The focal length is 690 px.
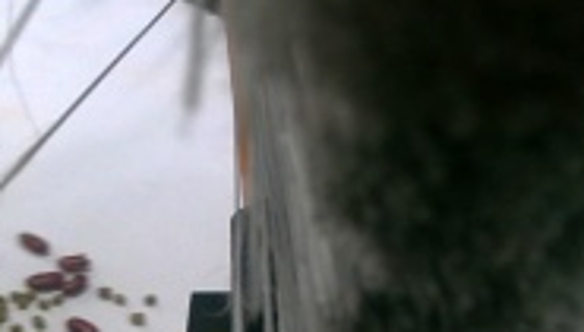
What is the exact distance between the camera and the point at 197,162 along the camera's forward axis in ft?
1.27

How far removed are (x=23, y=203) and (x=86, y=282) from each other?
0.199 ft

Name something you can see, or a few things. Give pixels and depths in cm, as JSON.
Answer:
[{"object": "brush", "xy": [490, 140], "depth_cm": 5.1}]

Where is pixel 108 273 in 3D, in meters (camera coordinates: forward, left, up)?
(0.291, 0.080, -0.047)

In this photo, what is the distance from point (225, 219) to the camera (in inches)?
13.74

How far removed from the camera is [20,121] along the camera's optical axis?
0.37m

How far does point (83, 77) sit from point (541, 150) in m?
0.41

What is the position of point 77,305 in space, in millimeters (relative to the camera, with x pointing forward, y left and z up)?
(271, 88, -57)

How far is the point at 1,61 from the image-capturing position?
0.42 metres

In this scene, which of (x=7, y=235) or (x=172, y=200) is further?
(x=172, y=200)

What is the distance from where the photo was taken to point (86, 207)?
0.33 meters

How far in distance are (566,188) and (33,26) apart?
477mm

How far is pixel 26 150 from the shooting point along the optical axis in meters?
0.35

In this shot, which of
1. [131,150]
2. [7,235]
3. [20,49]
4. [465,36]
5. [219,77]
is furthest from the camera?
[219,77]

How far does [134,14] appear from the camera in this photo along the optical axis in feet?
1.76

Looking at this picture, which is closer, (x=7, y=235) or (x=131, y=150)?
(x=7, y=235)

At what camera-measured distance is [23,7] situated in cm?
49.4
